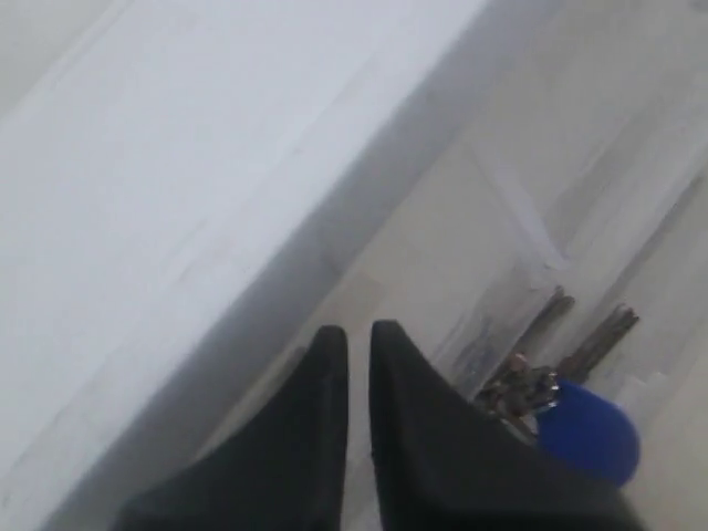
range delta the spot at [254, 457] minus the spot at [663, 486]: -16 centimeters
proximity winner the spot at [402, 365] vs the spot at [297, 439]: the spot at [297, 439]
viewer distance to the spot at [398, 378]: 9 centimeters
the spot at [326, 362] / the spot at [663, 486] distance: 20 centimeters
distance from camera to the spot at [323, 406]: 8 centimeters
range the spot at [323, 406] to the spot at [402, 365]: 2 centimeters
